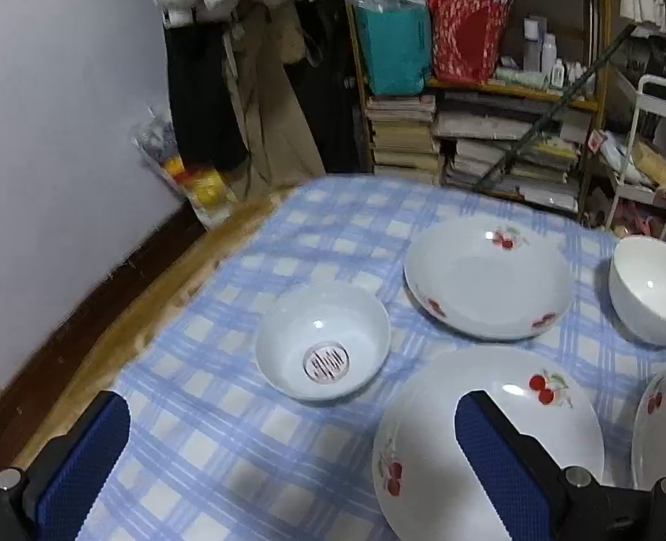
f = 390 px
the worktop @ (235, 534) depth - 9.3 in
the spot at (46, 167) distance from the worktop @ (235, 534) - 39.8 in
the spot at (303, 514) vs the spot at (487, 304) nearer camera - the spot at (303, 514)
farther of the spot at (265, 341) and the spot at (487, 12) - the spot at (487, 12)
depth offset the spot at (46, 167) relative to the spot at (356, 296) - 18.1 in
estimated depth of the spot at (377, 361) - 12.3 in
